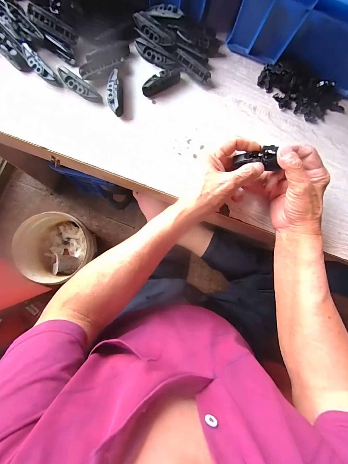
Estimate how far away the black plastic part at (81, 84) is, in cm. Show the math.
Endpoints: (57, 70), (102, 102)
Actual span ≈ 8.6 cm
Apparent span = √((102 − 57)² + (102 − 70)²) = 55 px
Focal length ≈ 230 px
Depth = focal length × actual span / apparent span = 230 × 8.6 / 55 = 36.0 cm
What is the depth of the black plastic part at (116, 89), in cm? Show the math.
Endpoints: (116, 68), (117, 117)
Actual span ≈ 7.6 cm
Apparent span = √((117 − 116)² + (117 − 68)²) = 49 px
Depth = focal length × actual span / apparent span = 230 × 7.6 / 49 = 35.7 cm
